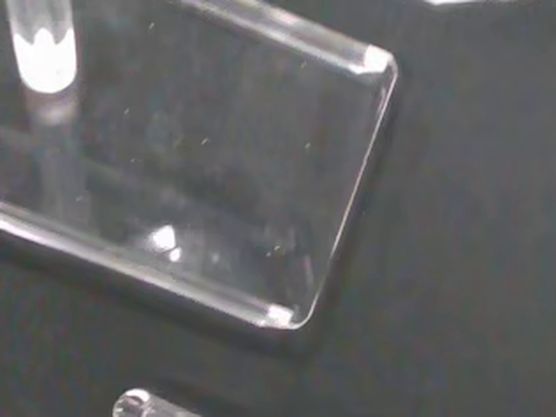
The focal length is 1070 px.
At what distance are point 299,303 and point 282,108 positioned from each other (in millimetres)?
63

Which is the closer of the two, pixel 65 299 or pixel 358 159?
pixel 65 299

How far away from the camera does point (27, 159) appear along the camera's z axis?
0.32 meters

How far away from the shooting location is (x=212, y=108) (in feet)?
1.11

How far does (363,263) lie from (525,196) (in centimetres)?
6.0

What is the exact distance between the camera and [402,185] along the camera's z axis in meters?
0.34

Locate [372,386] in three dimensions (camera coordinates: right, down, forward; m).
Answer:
(0.028, 0.053, 0.318)

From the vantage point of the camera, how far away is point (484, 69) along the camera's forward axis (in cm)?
35.7

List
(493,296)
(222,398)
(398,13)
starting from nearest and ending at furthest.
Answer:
1. (222,398)
2. (493,296)
3. (398,13)

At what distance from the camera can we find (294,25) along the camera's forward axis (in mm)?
351

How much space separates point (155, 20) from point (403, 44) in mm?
81

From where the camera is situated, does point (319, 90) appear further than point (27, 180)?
Yes

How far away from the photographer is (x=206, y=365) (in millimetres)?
313

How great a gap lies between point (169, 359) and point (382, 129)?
101mm

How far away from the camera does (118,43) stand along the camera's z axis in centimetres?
34.0

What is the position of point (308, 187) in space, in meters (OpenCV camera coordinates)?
(0.010, -0.007, 0.335)

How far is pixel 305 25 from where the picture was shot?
0.35m

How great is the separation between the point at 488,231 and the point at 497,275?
0.048 ft

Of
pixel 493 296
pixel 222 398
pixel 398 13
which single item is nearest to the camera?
pixel 222 398

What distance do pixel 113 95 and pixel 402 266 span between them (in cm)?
10.3

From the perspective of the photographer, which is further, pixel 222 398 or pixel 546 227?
pixel 546 227

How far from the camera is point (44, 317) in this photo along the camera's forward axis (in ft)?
1.02

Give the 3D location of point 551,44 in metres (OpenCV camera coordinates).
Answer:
(0.093, -0.056, 0.364)
